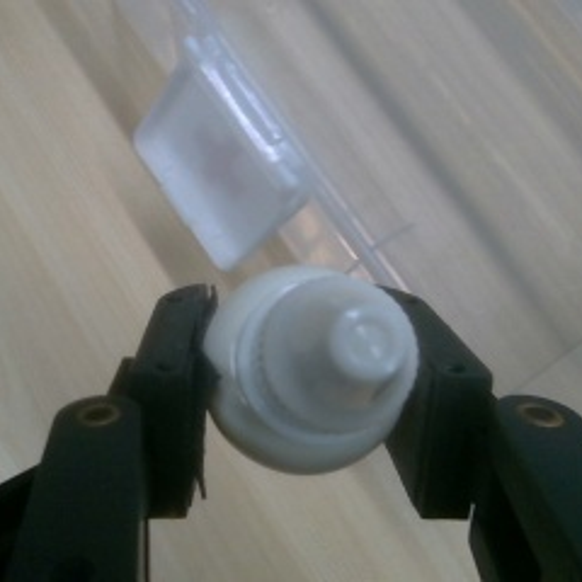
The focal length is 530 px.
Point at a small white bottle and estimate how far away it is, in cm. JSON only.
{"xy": [311, 347], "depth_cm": 7.2}
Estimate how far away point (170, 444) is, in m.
0.075
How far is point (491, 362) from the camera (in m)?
0.258
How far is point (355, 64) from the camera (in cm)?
28.0
